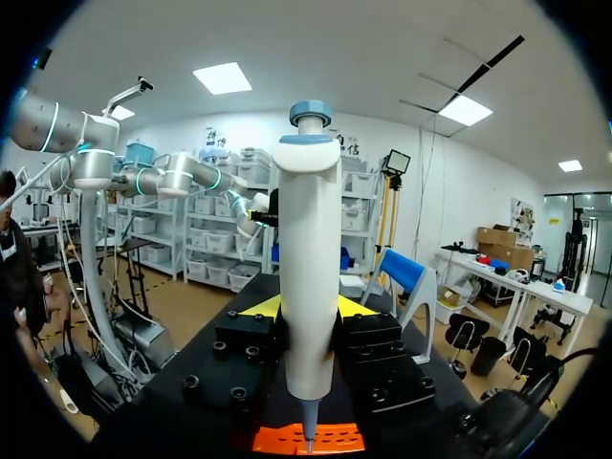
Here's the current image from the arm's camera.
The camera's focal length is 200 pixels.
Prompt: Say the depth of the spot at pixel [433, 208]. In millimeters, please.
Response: Estimated at 2627 millimeters.

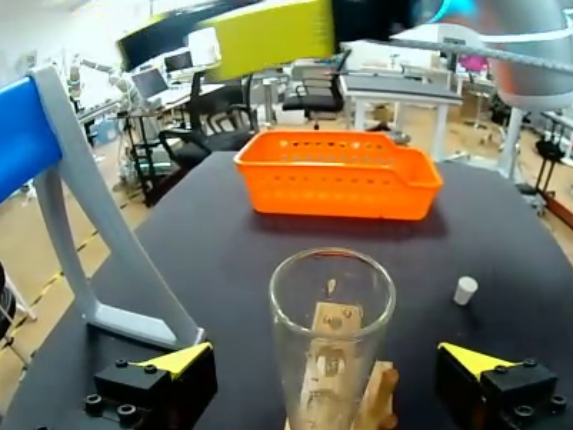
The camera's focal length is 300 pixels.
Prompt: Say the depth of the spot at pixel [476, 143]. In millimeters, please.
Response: Estimated at 2992 millimeters.

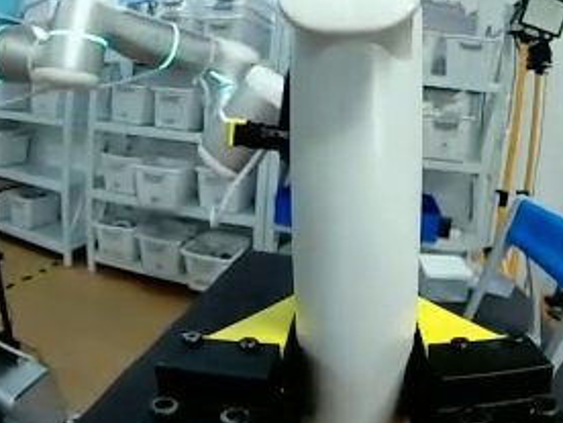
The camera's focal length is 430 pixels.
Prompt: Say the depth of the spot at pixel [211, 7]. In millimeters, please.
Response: Estimated at 2187 millimeters.

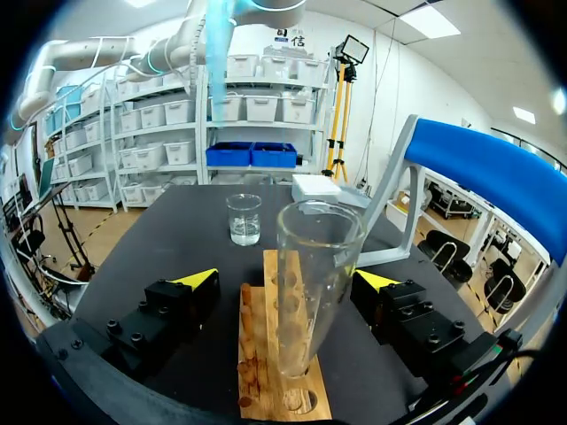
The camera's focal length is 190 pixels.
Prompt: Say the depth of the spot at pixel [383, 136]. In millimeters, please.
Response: Estimated at 2263 millimeters.

